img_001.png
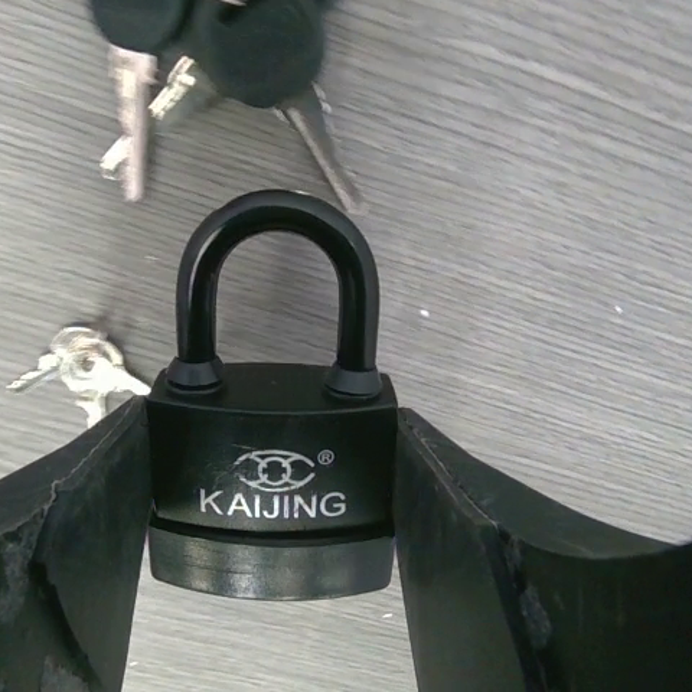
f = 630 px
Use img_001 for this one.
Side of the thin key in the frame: left.
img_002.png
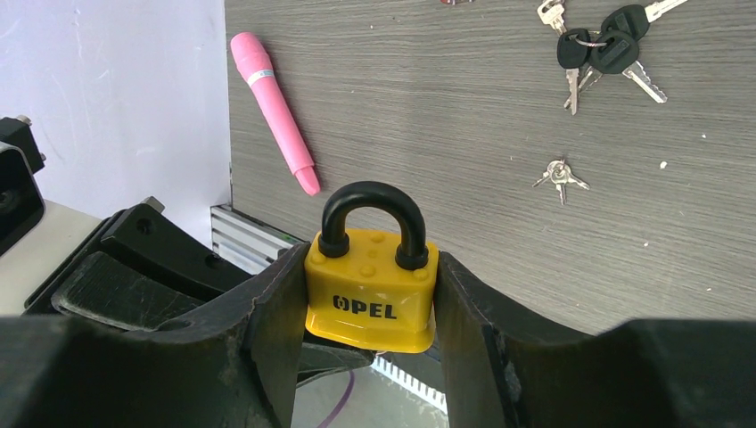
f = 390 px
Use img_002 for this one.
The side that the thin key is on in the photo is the right.
